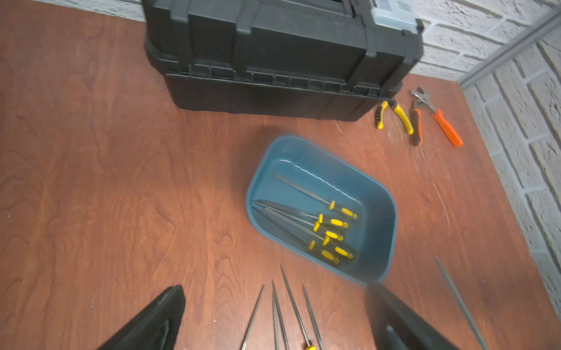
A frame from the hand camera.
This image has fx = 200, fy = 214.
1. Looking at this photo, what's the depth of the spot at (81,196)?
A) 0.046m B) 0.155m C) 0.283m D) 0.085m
C)
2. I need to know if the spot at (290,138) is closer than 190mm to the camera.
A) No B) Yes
A)
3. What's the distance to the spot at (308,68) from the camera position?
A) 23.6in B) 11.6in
B)
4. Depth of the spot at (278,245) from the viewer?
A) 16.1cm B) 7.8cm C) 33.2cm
C)
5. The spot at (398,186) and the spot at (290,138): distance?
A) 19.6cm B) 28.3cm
B)
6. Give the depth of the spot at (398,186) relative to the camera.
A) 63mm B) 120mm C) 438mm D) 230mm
C)
